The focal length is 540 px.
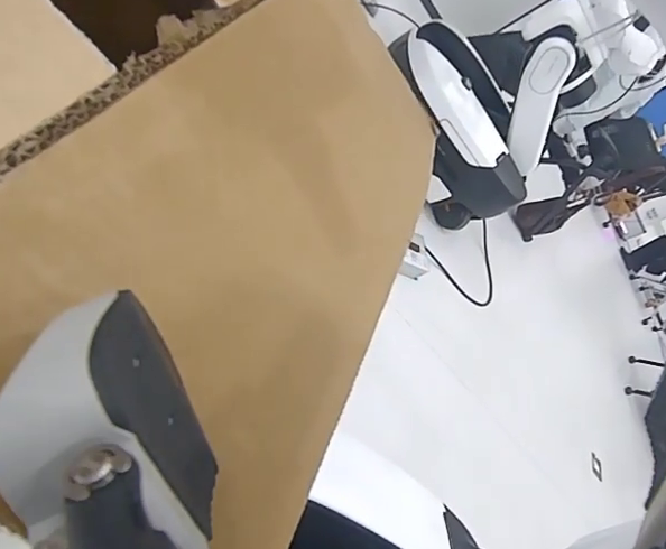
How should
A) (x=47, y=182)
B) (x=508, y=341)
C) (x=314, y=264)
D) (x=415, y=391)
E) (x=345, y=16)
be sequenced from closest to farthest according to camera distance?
(x=47, y=182) < (x=314, y=264) < (x=345, y=16) < (x=415, y=391) < (x=508, y=341)

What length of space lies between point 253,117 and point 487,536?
68.80 inches

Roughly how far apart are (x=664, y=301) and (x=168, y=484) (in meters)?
4.988

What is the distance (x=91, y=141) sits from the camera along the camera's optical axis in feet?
0.481

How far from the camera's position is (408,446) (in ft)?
4.893

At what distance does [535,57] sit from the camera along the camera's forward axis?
1711mm

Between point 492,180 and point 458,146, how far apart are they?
0.191 metres

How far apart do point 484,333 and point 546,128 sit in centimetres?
80.9

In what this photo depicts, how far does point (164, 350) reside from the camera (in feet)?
0.387

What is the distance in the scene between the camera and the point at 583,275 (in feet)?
10.888

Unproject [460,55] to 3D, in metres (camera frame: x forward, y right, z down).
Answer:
(1.938, 0.460, -0.799)

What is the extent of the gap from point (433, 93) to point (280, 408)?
5.671ft

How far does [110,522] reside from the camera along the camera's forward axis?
0.077m

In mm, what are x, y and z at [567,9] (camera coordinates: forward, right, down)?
(1655, 745, -854)

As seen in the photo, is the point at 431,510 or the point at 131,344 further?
the point at 431,510

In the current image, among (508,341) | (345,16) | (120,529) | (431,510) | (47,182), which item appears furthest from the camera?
(508,341)

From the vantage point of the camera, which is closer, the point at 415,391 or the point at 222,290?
the point at 222,290

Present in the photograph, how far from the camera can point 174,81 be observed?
0.174 m

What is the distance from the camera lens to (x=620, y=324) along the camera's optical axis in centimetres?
358.4

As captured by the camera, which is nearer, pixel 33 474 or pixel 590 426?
pixel 33 474

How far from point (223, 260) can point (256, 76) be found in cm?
7.9

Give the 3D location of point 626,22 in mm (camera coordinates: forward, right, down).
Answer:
(1291, 740, -647)

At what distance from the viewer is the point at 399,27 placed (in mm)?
2354
